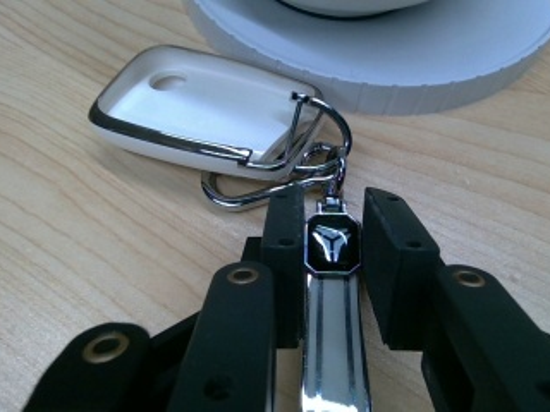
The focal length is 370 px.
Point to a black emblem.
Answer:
(334, 246)

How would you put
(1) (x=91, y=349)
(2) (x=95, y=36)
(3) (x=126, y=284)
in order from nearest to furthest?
(1) (x=91, y=349) < (3) (x=126, y=284) < (2) (x=95, y=36)

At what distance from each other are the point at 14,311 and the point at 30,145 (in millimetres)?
56

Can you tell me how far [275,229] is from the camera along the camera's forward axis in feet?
0.27

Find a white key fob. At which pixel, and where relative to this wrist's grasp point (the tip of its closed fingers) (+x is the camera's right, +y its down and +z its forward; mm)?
(198, 107), offset (-42, -38, 10)

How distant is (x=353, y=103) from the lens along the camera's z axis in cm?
13.1

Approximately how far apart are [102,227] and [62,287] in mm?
20

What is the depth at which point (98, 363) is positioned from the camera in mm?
58

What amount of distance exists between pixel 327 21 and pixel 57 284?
0.409 ft

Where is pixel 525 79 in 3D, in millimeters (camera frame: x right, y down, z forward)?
(100, -50, 140)

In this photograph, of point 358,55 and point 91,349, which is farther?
point 358,55

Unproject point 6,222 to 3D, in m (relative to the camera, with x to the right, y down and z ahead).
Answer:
(-0.082, 0.005, 0.120)

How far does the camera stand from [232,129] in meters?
0.12

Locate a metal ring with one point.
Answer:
(236, 199)

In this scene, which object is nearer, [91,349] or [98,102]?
[91,349]

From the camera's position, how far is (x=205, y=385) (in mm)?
50

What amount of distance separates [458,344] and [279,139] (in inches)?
2.41

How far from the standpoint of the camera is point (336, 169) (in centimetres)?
9.8

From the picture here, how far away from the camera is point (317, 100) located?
0.12 meters

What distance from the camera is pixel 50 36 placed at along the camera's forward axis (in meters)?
0.15
